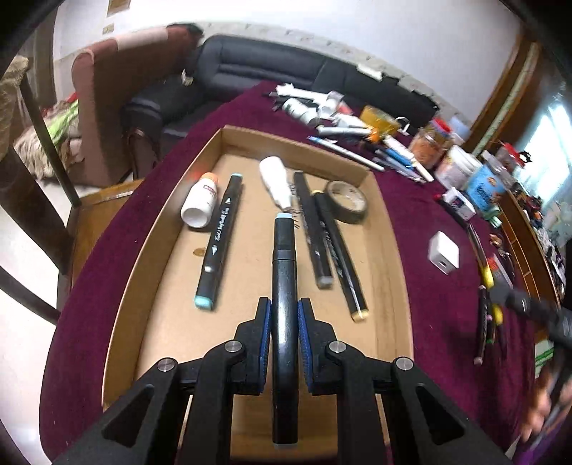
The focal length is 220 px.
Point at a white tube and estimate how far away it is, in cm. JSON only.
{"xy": [277, 182], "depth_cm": 22.0}
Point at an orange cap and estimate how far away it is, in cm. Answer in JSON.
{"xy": [209, 177], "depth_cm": 20.2}
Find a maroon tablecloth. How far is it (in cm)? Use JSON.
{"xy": [422, 200], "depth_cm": 34.4}
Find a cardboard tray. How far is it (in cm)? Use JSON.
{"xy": [150, 236], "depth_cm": 13.6}
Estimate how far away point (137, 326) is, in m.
0.120
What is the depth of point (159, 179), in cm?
21.0
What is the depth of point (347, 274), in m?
0.189
